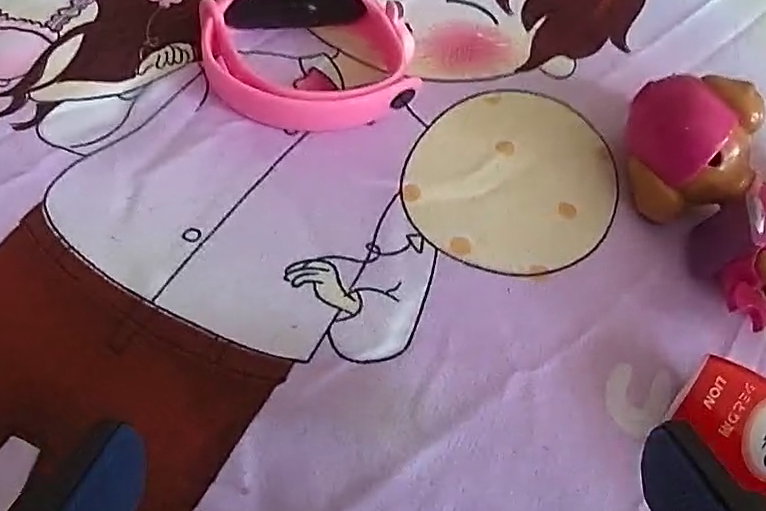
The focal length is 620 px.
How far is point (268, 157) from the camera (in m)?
0.16
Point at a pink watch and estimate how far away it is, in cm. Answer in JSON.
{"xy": [255, 5], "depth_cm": 17.2}
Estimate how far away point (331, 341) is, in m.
0.14
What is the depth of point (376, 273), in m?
0.15
